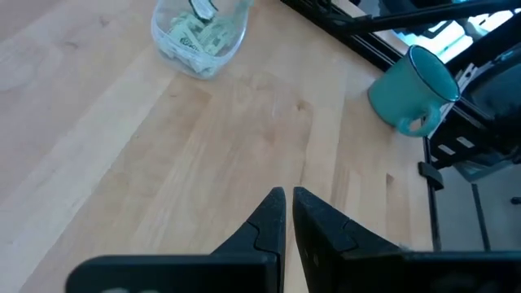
Tell me the width of the mug in the real world. 5.2 in.
